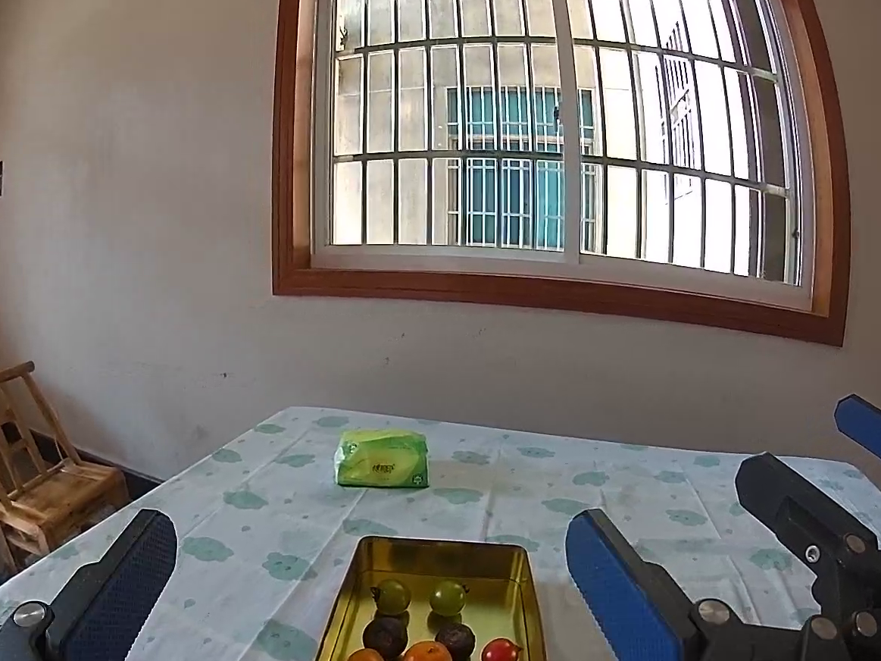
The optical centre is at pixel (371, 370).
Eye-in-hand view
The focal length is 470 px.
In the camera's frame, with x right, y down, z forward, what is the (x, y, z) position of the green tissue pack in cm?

(2.6, 11.7, 66.7)

